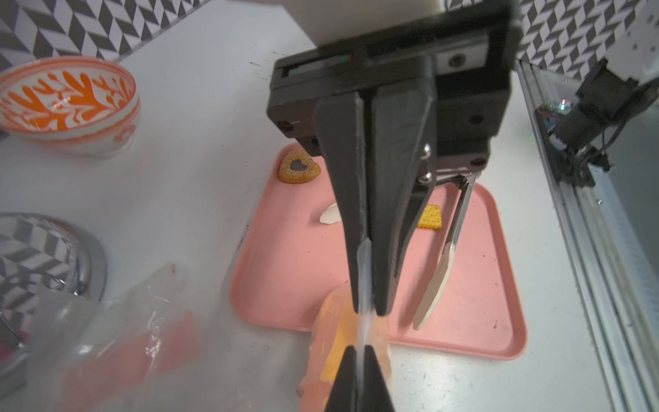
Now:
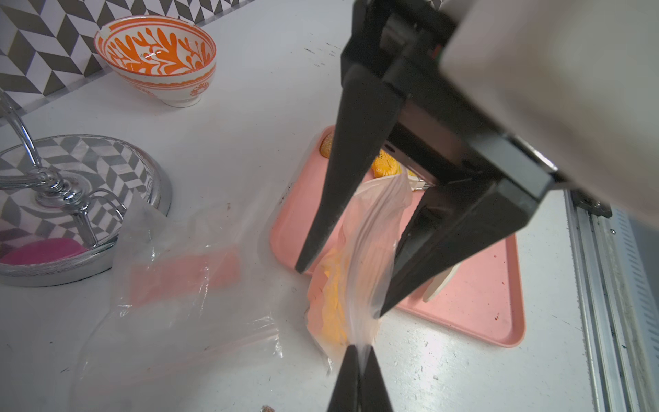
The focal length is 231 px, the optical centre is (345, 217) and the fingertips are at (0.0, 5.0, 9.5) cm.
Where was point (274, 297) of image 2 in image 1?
[243, 363]
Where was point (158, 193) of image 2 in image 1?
[86, 266]
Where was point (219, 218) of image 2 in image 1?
[163, 286]
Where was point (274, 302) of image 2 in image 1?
[244, 371]
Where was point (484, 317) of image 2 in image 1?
[481, 328]
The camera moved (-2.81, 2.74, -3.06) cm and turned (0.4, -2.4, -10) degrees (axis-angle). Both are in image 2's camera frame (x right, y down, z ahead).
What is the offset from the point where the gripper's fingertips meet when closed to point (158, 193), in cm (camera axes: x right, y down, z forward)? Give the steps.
Match in image 1: (86, 266)
Lens distortion: small
With the camera's turn undone = (86, 266) rotated by (-0.4, 2.4, 10) degrees = (102, 223)
Shift in x = 102 - 158 = -56 px
Pixels from centre = 102 - 345 = -243 px
Depth = (focal length · move right - pixels from centre · move ahead) / shift = (231 · (-2.81) - (-243) · (-3.06)) / (-56) = (-649.11 - 743.58) / (-56) = -1392.69 / (-56) = 24.9 cm
Right of the camera ≈ -20.4 cm
Down from the camera ≈ -2.5 cm
From the fingertips = (right, down, depth) - fingertips = (-20.4, -2.5, 24.9) - (0.0, 5.0, 9.5) = (-20.4, -7.5, 15.4) cm
Between the fingers? no
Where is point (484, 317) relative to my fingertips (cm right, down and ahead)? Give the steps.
Match in image 1: (481, 328)
Lens distortion: small
With the camera's turn undone = (481, 328) rotated by (-0.4, 2.4, 10) degrees = (473, 356)
Shift in y = 356 - 317 = 39 px
Pixels from centre = 356 - 217 = 139 px
Depth = (focal length · move down - pixels from centre · move ahead) / shift = (231 · 2.74 - 139 · (-3.06)) / 39 = (632.94 - (-425.34)) / 39 = 1058.28 / 39 = 27.1 cm
Right of the camera ≈ 16.1 cm
Down from the camera ≈ 10.9 cm
From the fingertips = (right, down, depth) - fingertips = (16.1, 10.9, 27.1) - (0.0, 5.0, 9.5) = (16.1, 5.9, 17.6) cm
Between the fingers? no
